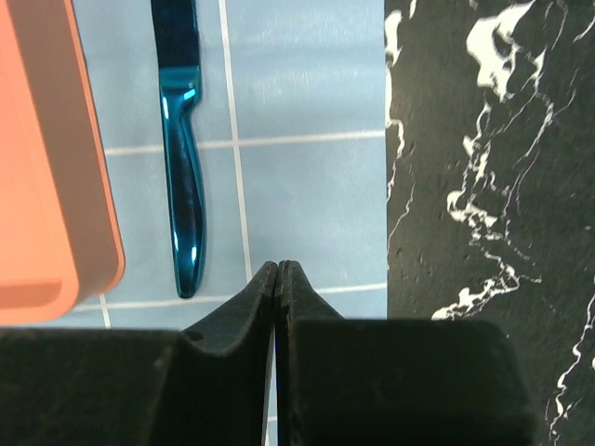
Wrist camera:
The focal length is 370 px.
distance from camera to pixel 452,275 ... 204mm
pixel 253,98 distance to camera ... 176mm
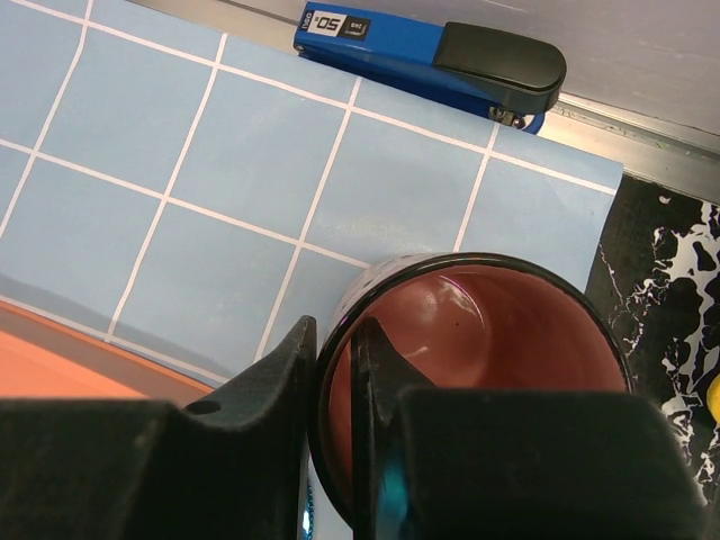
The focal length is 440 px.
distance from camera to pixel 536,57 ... 212mm
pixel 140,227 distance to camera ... 245mm
